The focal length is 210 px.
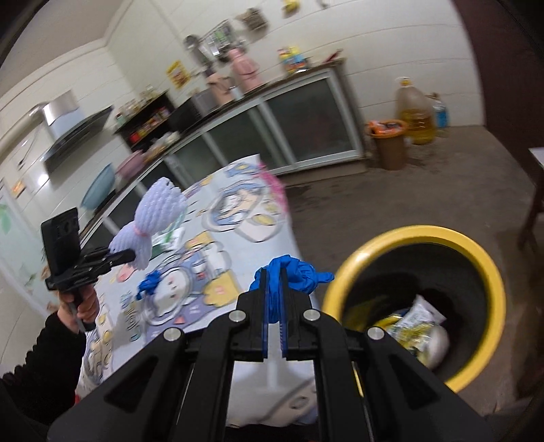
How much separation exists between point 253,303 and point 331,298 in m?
0.22

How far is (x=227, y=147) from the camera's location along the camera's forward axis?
1531mm

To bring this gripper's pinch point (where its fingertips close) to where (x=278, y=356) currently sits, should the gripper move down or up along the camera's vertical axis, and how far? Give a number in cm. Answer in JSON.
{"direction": "down", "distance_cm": 12.3}

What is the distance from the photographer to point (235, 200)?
0.55 meters

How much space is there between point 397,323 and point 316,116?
1.17 meters

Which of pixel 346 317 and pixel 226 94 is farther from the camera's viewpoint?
pixel 226 94

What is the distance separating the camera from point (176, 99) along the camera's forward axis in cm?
193.4

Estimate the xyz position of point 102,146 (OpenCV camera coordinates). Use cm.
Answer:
(-199.1, -87.7, 172.0)

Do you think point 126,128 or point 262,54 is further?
point 126,128

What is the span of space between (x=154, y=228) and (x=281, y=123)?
4.025 feet

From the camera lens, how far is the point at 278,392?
17.2 cm

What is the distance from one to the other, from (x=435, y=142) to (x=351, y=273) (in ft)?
4.95

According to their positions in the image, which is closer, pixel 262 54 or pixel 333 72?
pixel 333 72

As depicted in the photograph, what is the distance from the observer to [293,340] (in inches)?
2.83

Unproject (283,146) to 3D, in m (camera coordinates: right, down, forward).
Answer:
(0.074, -0.506, 1.357)

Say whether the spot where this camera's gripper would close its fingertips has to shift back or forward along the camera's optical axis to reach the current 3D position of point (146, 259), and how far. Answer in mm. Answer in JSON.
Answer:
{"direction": "forward", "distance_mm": 129}

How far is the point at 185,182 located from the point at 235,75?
118.3 centimetres

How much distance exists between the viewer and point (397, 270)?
1.045 feet

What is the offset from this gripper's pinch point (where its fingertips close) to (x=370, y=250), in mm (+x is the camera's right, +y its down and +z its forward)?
(159, 11, 182)

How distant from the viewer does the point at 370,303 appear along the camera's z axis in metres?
0.34

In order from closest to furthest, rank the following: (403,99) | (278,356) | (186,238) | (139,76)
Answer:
1. (278,356)
2. (186,238)
3. (403,99)
4. (139,76)

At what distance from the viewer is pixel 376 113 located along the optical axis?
1390 millimetres

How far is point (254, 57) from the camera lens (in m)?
1.38

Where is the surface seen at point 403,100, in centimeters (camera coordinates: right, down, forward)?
(95.3, -87.5, 111.2)

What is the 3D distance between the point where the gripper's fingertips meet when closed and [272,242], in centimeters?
27.9

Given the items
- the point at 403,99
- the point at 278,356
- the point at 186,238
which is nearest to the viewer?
the point at 278,356

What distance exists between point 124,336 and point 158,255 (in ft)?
0.86
